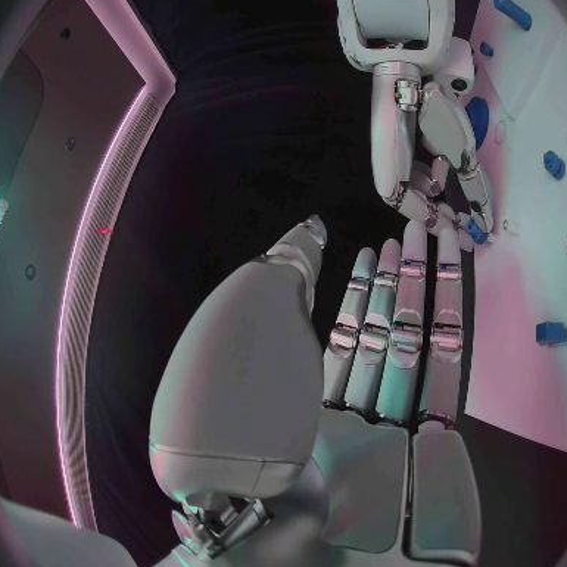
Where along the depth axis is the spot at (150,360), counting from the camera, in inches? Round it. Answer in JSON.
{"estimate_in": 29}
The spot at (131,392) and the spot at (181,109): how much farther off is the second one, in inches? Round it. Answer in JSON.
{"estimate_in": 11}
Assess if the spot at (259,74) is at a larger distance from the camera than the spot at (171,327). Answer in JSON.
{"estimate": true}
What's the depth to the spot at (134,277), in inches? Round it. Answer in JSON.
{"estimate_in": 33}
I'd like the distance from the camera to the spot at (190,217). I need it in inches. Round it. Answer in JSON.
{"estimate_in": 31}
